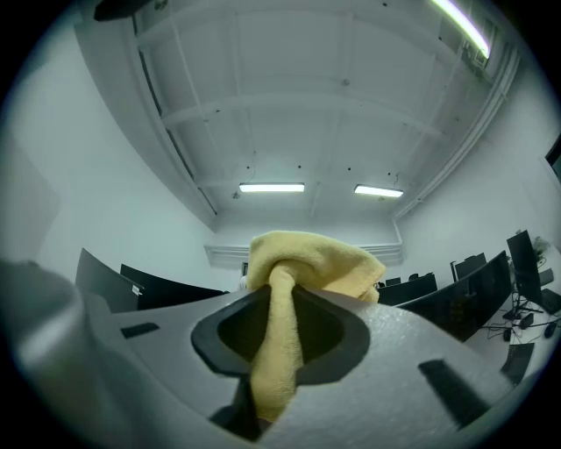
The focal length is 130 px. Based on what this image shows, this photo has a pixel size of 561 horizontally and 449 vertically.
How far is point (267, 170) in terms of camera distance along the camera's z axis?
2783 millimetres

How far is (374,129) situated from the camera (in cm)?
177.7

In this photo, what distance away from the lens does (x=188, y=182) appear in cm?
257.8

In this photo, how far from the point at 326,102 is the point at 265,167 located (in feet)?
5.590

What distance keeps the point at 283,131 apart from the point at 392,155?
2.295 m

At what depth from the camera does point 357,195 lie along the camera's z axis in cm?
308.5

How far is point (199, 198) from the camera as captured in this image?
3.019 meters

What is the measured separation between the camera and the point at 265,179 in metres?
2.982

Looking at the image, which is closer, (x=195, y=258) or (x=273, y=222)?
(x=195, y=258)

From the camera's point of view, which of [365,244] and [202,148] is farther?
[365,244]

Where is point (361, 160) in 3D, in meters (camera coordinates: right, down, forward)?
(1.665, -1.244, 2.386)

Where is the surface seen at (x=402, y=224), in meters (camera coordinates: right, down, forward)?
(3.471, 0.105, 3.019)

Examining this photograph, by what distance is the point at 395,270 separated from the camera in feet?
9.562

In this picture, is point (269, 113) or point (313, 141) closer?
point (269, 113)

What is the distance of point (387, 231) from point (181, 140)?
5673 mm

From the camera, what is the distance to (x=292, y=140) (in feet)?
7.195

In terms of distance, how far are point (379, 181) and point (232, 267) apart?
432.2 centimetres

